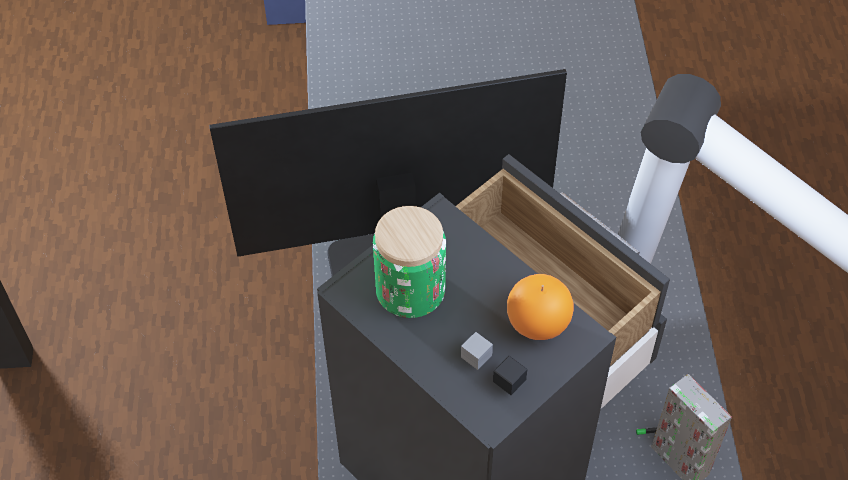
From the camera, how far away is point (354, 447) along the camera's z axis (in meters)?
1.935

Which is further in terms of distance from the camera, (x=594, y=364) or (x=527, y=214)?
(x=527, y=214)

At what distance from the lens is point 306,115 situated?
73.27 inches

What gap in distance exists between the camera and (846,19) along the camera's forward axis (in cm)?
367.5

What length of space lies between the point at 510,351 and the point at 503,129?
48.2 centimetres

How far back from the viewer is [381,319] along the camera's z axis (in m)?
1.624

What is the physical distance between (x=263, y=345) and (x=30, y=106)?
3.253 ft

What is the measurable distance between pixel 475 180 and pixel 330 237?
0.249m

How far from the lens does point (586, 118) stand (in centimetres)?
243.6

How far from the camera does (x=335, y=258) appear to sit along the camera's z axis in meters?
2.250

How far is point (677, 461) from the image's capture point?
200.4cm

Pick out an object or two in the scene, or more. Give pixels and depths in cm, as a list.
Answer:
- monitor [378, 159]: 197.4 cm
- block [510, 375]: 154.6 cm

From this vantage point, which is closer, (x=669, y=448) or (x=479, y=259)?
(x=479, y=259)

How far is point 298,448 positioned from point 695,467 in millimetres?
1195

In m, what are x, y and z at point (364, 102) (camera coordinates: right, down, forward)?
(-0.084, -0.193, 1.868)

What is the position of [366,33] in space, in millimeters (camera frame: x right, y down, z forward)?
(-111, -398, 2562)

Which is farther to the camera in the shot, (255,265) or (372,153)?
(255,265)

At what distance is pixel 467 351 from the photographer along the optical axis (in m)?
1.569
